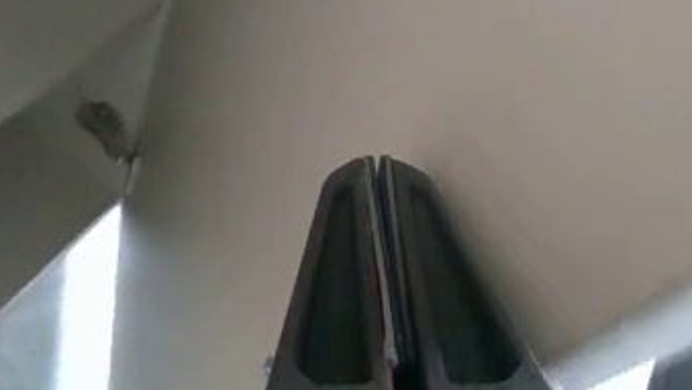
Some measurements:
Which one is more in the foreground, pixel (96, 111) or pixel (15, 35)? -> pixel (15, 35)
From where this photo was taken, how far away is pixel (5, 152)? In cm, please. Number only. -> 67.6
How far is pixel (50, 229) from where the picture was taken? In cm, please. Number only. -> 65.7
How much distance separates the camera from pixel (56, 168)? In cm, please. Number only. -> 68.3
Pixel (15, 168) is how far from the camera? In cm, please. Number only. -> 67.1
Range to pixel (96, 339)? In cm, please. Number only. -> 73.9
